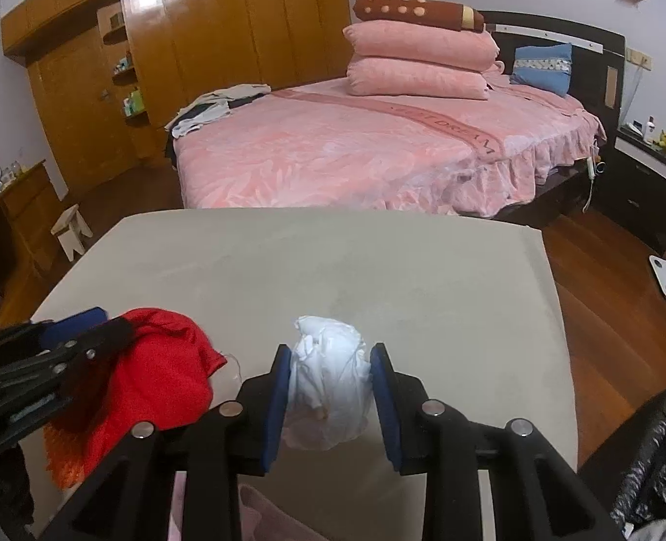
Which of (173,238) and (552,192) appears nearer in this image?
(173,238)

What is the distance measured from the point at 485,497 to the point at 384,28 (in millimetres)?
1337

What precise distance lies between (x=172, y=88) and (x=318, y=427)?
123.42 inches

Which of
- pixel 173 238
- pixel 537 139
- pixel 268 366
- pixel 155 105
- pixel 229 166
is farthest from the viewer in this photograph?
pixel 155 105

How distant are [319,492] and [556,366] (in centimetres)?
16.4

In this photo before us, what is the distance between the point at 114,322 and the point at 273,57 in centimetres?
327.2

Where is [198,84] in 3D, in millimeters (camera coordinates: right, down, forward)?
(-1294, -1805, 2289)

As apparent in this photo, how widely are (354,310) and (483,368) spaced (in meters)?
0.097

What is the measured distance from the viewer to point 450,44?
0.847 metres

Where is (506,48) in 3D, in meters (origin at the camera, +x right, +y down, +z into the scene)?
(1.155, -1.484, 1.333)

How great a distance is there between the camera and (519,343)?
0.169 metres

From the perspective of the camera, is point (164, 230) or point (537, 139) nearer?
point (164, 230)

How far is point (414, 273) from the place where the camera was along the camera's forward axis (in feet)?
0.760

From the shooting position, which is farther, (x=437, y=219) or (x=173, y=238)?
(x=173, y=238)

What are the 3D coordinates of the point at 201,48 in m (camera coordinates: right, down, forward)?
(-1.238, -2.120, 2.075)

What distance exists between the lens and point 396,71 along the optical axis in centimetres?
99.2

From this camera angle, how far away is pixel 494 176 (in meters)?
0.677

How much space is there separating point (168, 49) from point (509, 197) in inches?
117.70

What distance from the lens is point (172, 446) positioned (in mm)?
61

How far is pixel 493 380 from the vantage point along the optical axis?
6.05 inches

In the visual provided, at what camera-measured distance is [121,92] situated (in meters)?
2.056

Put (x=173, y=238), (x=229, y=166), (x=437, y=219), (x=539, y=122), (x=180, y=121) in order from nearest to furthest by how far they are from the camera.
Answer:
1. (x=437, y=219)
2. (x=173, y=238)
3. (x=229, y=166)
4. (x=539, y=122)
5. (x=180, y=121)

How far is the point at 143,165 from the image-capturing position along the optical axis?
8.520 ft
